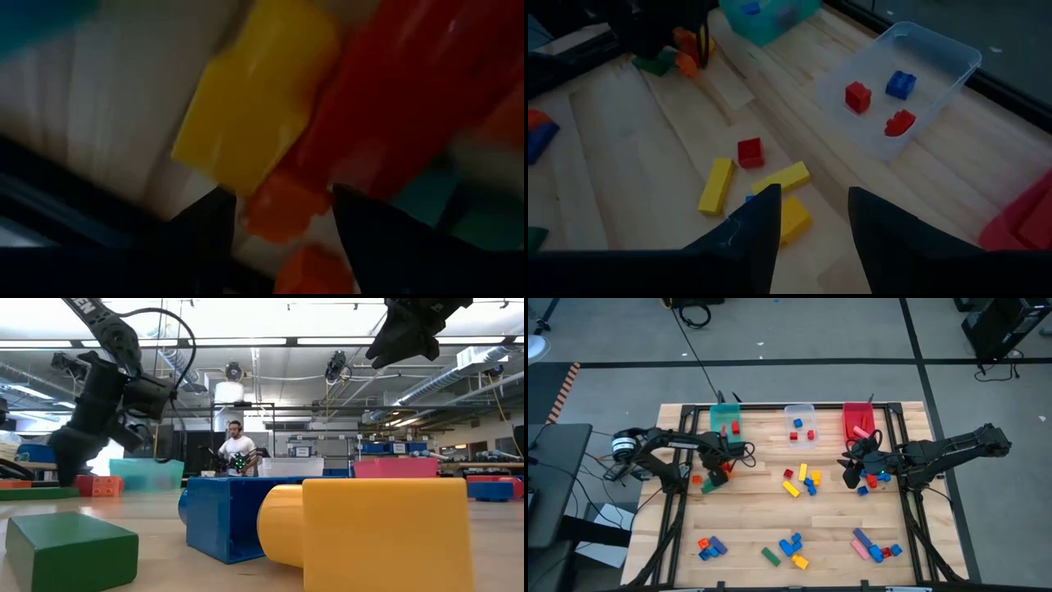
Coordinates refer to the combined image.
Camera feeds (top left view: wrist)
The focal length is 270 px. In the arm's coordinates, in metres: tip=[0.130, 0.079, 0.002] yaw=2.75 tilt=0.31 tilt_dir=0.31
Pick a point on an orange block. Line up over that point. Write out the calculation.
Orange block: pixel (282, 217)
Spot straight below the gripper: (288, 195)
Gap right in the picture ≈ 0.000 m
Gap up in the picture ≈ 0.004 m
Picture right, in the arm's axes = (cos(yaw), sin(yaw)) = (cos(2.75), sin(2.75)) = (-0.924, 0.382)
Picture up, in the arm's axes = (-sin(yaw), cos(yaw)) = (-0.382, -0.924)
Move = gap right × picture right + gap up × picture up = 0.000 × (-0.924, 0.382) + 0.004 × (-0.382, -0.924) = (-0.002, -0.004) m
Goal = tip + move = (0.130, 0.079) + (-0.002, -0.004) = (0.128, 0.075) m
Distance to move = √((-0.002)² + (-0.004)²) = 0.004 m
Lined up to begin with (within 0.02 m)? 0.004 < 0.02, so yes
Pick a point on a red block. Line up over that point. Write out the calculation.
Red block: pixel (393, 107)
Spot straight below the gripper: (288, 195)
Gap right in the picture ≈ 0.027 m
Gap up in the picture ≈ 0.049 m
Picture right, in the arm's axes = (cos(yaw), sin(yaw)) = (cos(2.75), sin(2.75)) = (-0.924, 0.382)
Picture up, in the arm's axes = (-sin(yaw), cos(yaw)) = (-0.382, -0.924)
Move = gap right × picture right + gap up × picture up = 0.027 × (-0.924, 0.382) + 0.049 × (-0.382, -0.924) = (-0.044, -0.035) m
Goal = tip + move = (0.130, 0.079) + (-0.044, -0.035) = (0.086, 0.044) m
Distance to move = √((-0.044)² + (-0.035)²) = 0.056 m
Lined up to begin with (within 0.02 m)? 0.056 ≥ 0.02, so no
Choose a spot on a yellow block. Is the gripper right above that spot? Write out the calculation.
Yellow block: pixel (254, 97)
Spot straight below the gripper: (288, 195)
Gap right in the picture ≈ -0.008 m
Gap up in the picture ≈ 0.048 m
Picture right, in the arm's axes = (cos(yaw), sin(yaw)) = (cos(2.75), sin(2.75)) = (-0.924, 0.382)
Picture up, in the arm's axes = (-sin(yaw), cos(yaw)) = (-0.382, -0.924)
Move = gap right × picture right + gap up × picture up = -0.008 × (-0.924, 0.382) + 0.048 × (-0.382, -0.924) = (-0.011, -0.047) m
Goal = tip + move = (0.130, 0.079) + (-0.011, -0.047) = (0.119, 0.032) m
Distance to move = √((-0.011)² + (-0.047)²) = 0.048 m
Lined up (within 0.02 m)? 0.048 ≥ 0.02, so no
